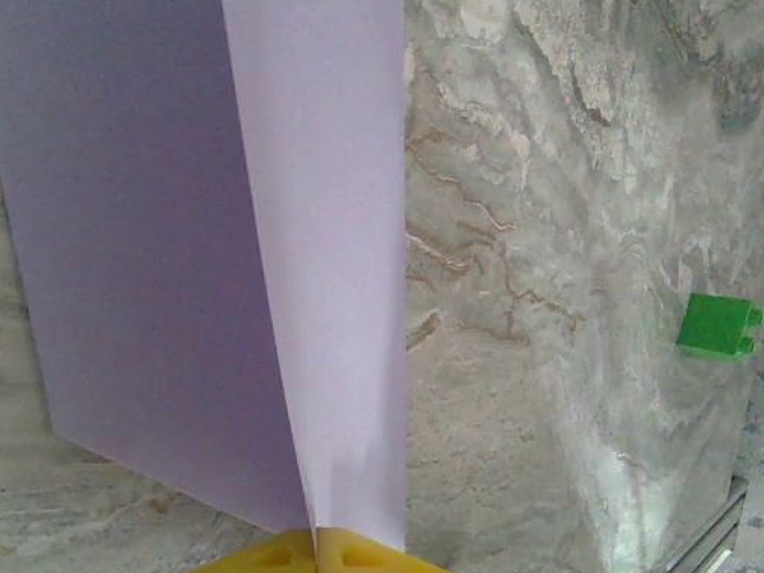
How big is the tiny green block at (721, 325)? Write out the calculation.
Actual size ~ 3.5 cm
Opposite edges: (711, 358), (730, 297)
Size in pixels = sqrt((730 - 711)**2 + (358 - 297)**2) = 64 px
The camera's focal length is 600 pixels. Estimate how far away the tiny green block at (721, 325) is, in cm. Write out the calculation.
Depth = focal length * actual size / size in pixels = 600 * 3.5 / 64 = 32.8 cm
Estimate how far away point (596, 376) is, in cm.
26.8
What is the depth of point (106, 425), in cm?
9.7
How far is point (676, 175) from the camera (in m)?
0.286
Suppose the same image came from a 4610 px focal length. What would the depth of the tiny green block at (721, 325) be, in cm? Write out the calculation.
Depth = focal length * actual size / size in pixels = 4610 * 3.5 / 64 = 252.1 cm
